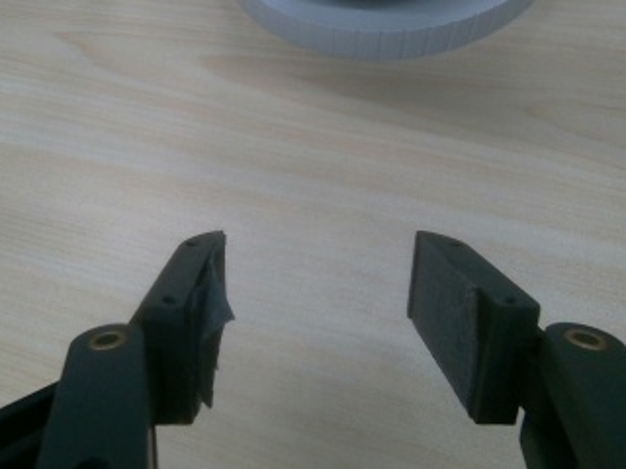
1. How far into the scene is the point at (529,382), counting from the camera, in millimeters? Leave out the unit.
74
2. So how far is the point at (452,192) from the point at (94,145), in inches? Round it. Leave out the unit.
6
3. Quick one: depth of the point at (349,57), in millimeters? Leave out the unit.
195
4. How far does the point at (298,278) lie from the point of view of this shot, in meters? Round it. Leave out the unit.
0.16
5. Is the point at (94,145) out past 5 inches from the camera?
yep
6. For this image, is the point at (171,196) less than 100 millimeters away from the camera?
nope
